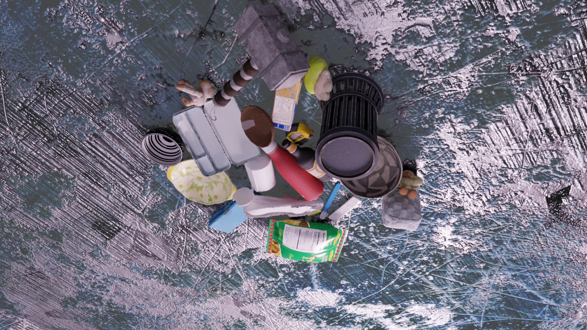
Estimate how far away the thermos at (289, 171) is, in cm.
120.5
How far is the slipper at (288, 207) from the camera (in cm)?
129.7
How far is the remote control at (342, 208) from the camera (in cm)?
133.2
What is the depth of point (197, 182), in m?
1.261
